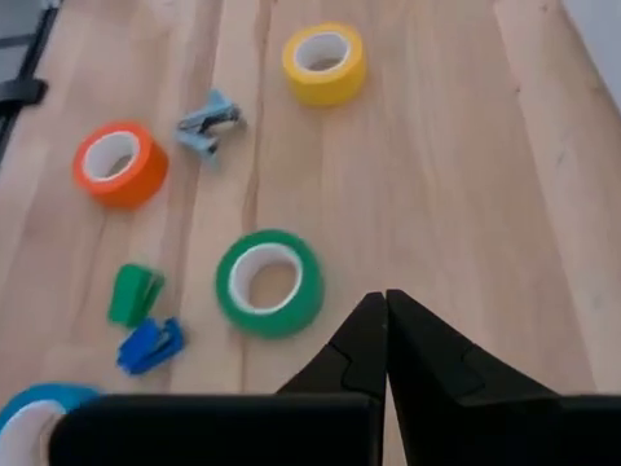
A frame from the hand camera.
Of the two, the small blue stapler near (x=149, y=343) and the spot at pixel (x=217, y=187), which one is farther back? the spot at pixel (x=217, y=187)
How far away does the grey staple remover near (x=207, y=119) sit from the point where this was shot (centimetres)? roughly 31.2 centimetres
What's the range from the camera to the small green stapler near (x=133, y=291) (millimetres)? roughly 266 millimetres
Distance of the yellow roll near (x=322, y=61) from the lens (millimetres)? roughly 333 millimetres
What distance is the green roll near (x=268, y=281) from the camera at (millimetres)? roughly 268 millimetres
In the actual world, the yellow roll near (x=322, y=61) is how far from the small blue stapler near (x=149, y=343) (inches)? roughly 9.5 inches
